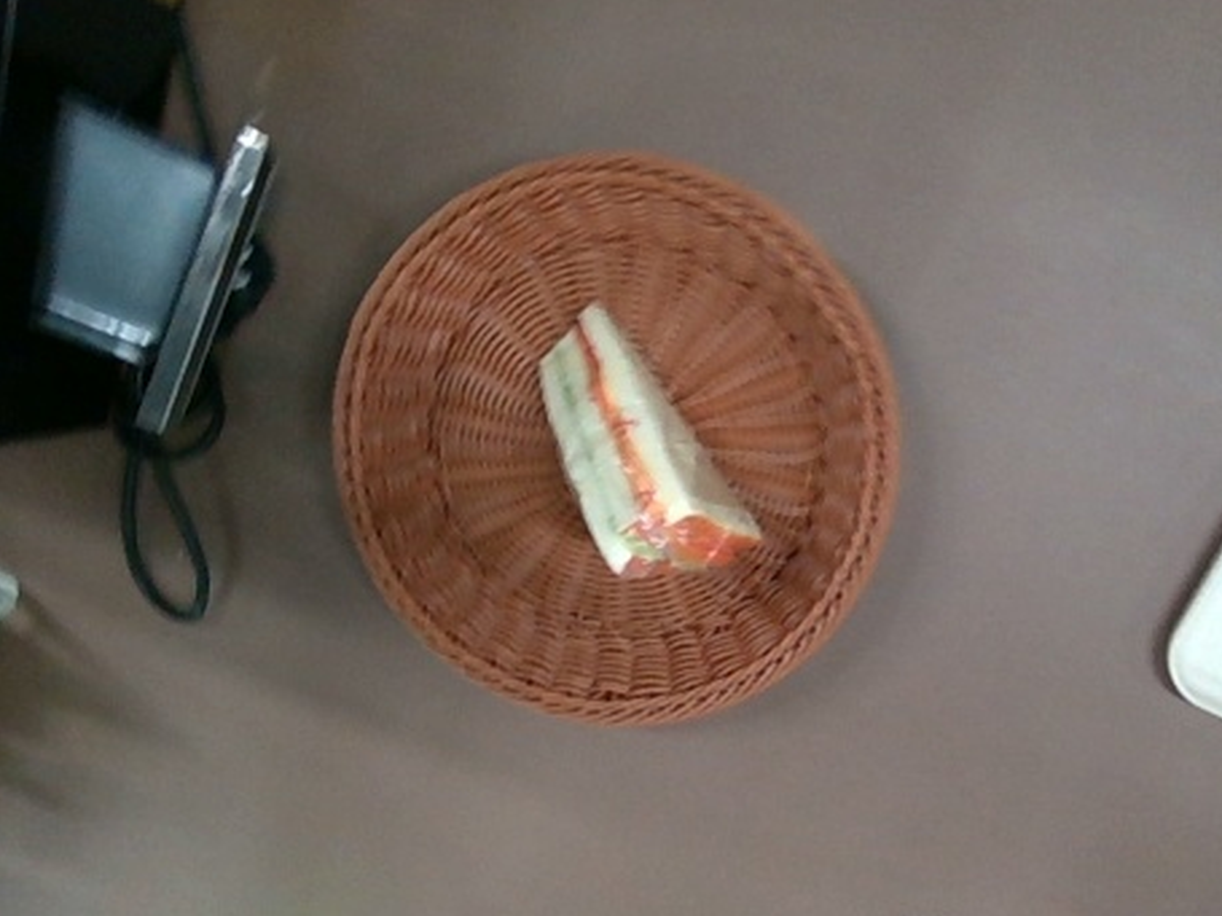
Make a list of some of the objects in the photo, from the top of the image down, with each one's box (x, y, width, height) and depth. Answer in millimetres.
- brown wicker basket: [336, 156, 561, 569], 594 mm
- wrapped sandwich: [540, 304, 220, 271], 469 mm

